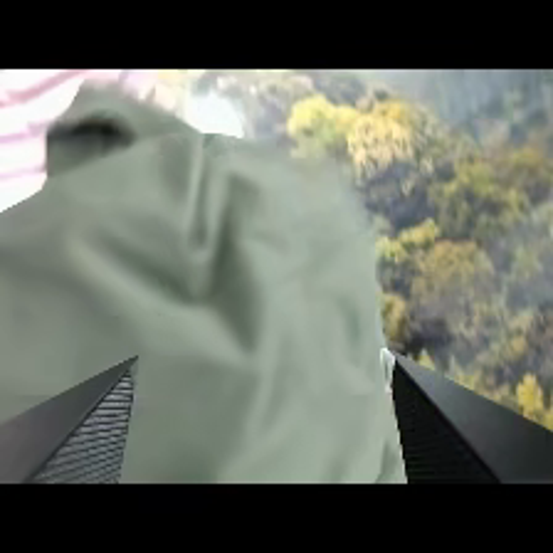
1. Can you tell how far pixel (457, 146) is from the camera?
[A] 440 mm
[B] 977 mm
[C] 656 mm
[A]
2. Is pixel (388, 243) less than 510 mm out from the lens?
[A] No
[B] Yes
[B]
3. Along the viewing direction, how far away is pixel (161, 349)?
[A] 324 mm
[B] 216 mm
[A]
